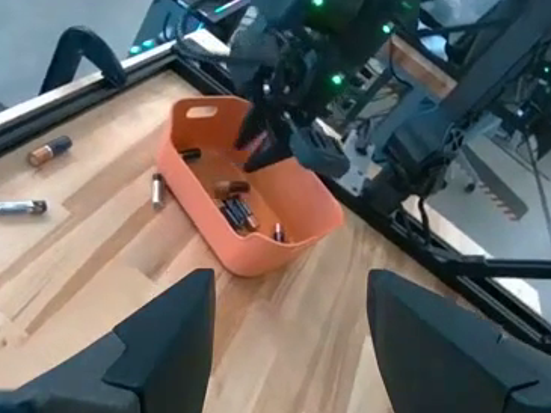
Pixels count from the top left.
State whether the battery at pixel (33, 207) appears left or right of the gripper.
left
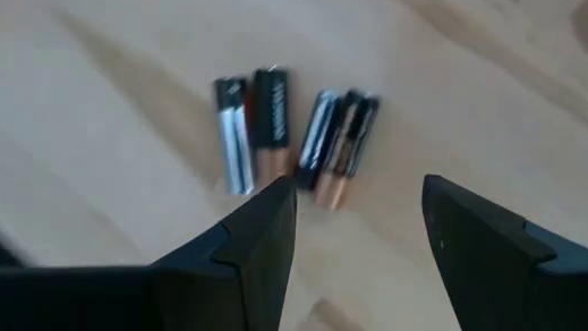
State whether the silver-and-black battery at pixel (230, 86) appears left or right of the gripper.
left
